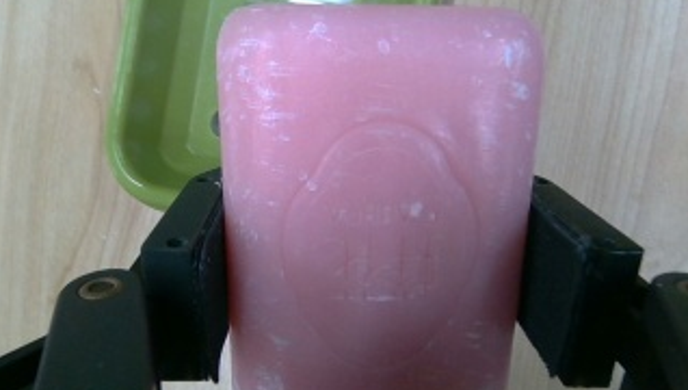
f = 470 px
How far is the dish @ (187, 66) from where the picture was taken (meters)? 0.157 m
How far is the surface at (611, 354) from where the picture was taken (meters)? 0.076 m
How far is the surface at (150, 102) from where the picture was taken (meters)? 0.146 m
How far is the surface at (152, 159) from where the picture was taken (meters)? 0.148 m
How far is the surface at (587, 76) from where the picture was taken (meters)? 0.168 m
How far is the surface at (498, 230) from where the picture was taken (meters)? 0.080 m
